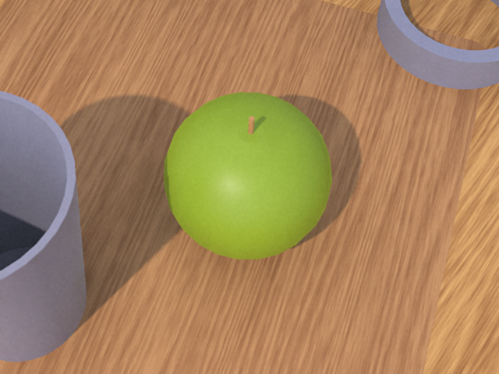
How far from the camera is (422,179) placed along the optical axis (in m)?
0.402

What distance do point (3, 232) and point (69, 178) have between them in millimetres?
108

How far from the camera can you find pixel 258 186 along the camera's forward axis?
1.038 feet

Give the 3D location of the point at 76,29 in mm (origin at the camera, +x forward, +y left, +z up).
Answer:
(446, 105, 96)

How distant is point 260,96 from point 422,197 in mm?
113

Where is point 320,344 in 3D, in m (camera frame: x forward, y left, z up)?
(0.353, -0.034, -0.075)

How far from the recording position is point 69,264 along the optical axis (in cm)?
28.8

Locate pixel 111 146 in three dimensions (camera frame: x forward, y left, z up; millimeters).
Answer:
(405, 76, 22)

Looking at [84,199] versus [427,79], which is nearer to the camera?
[84,199]

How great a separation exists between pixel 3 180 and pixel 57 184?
0.109 ft

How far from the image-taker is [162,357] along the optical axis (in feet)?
1.137

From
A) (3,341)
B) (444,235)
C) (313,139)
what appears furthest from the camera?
(444,235)

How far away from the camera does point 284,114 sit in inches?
13.15

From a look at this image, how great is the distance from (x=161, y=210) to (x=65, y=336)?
82mm

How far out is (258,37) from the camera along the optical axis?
1.472 ft

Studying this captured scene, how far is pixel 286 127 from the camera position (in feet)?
1.076

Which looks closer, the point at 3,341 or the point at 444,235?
the point at 3,341

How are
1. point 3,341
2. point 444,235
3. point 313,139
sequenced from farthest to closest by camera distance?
1. point 444,235
2. point 313,139
3. point 3,341

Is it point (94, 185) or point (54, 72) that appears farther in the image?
point (54, 72)

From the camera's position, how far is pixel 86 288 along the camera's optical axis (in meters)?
0.361

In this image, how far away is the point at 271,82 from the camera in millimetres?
431

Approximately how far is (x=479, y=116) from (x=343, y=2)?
113 millimetres

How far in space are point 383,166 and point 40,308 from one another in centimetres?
20.3
